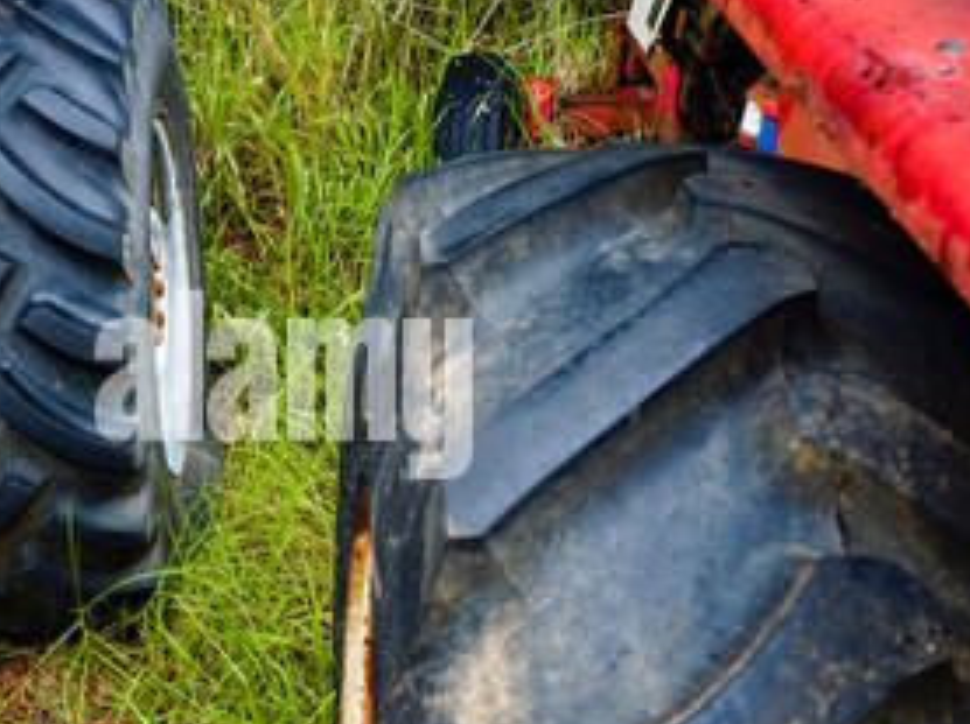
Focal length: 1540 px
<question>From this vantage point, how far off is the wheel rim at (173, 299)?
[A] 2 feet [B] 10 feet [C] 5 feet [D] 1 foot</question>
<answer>[B]</answer>
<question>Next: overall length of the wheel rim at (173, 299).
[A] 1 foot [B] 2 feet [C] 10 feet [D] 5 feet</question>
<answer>[B]</answer>
